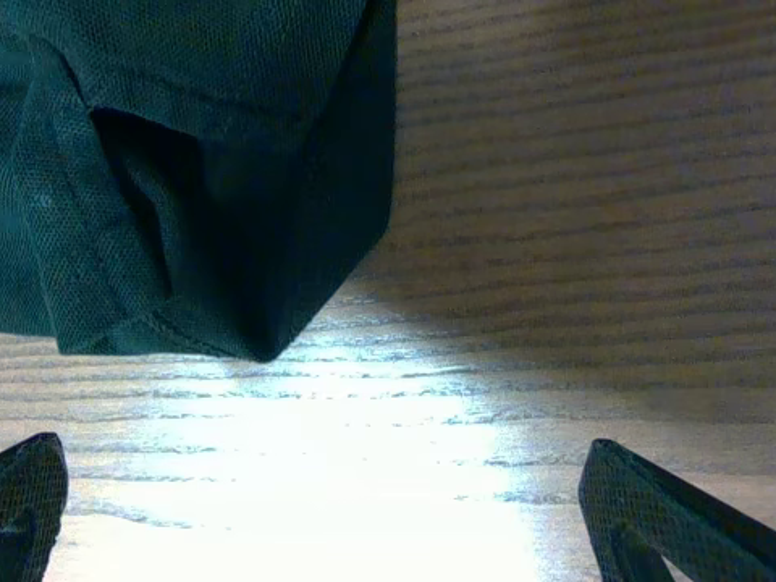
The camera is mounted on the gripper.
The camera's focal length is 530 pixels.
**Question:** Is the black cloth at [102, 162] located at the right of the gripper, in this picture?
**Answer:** No

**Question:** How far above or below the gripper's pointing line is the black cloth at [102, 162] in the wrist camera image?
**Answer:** Up: 50 mm

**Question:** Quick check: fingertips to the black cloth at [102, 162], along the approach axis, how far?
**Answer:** 39 mm

